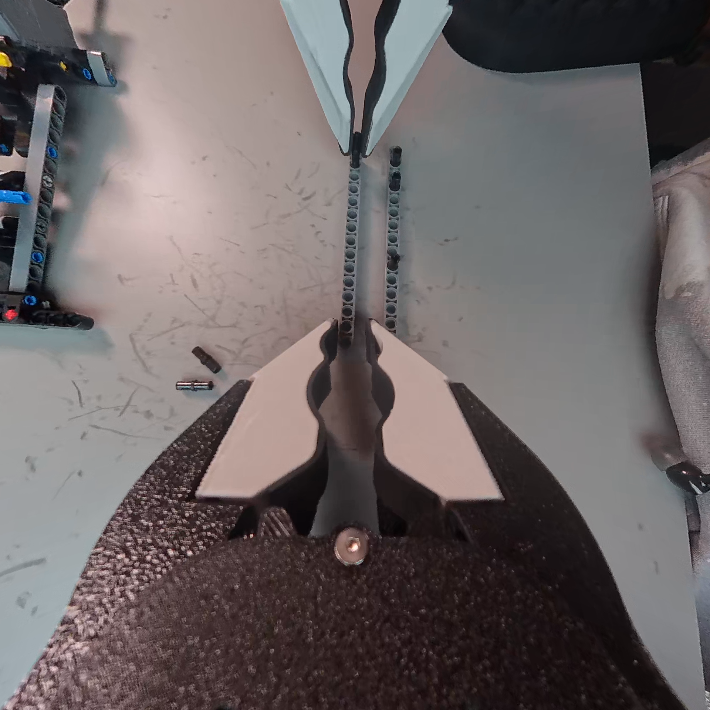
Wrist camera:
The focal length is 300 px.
Distance from camera to pixel (470, 125) minus distance to the grey beam at (350, 246): what is it in meters? Leave out the unit.
0.024
Distance from camera to pixel (598, 152) minus distance to pixel (394, 521): what is it in meters? Leave out the unit.
0.047
Distance from camera to pixel (652, 378) minus distance to pixel (585, 689): what is it in meters? Leave out the unit.
0.121
Distance from camera to pixel (395, 416) minus distance to pixel (166, 564): what is it in meters? Leave out the unit.
0.031
Measure how far the grey beam at (350, 246) and pixel (166, 564) are from each other. Use meters. Leave out the unit.
0.150
